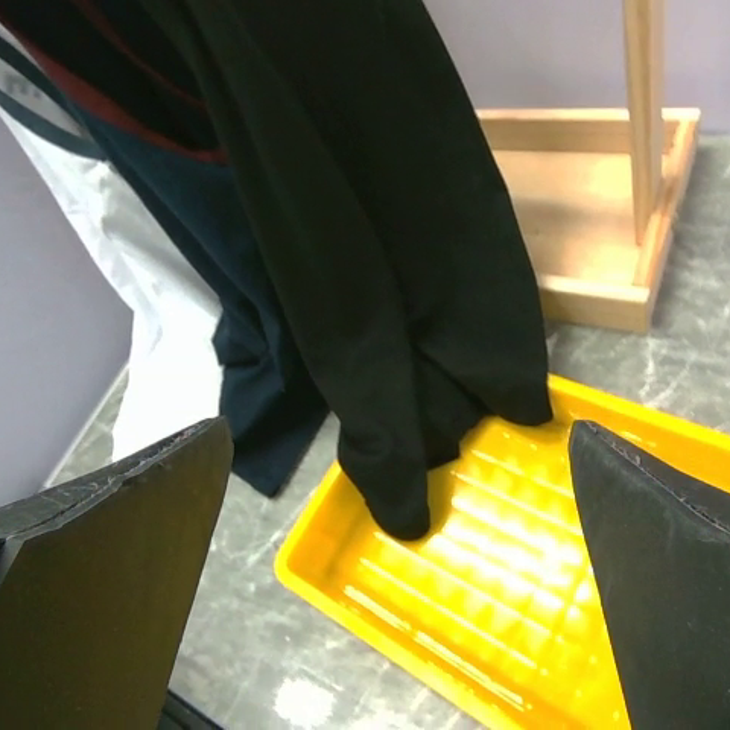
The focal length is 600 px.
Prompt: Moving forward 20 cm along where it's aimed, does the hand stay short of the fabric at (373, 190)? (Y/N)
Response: Y

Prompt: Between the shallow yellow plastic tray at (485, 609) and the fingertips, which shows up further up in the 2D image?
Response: the fingertips

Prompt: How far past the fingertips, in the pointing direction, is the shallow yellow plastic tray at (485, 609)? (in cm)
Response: 7.0 cm

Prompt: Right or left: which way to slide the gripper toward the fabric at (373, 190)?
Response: left

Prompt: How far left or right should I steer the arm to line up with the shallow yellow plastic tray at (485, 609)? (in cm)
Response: 5.9 cm to the right

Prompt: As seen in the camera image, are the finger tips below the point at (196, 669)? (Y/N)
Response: N

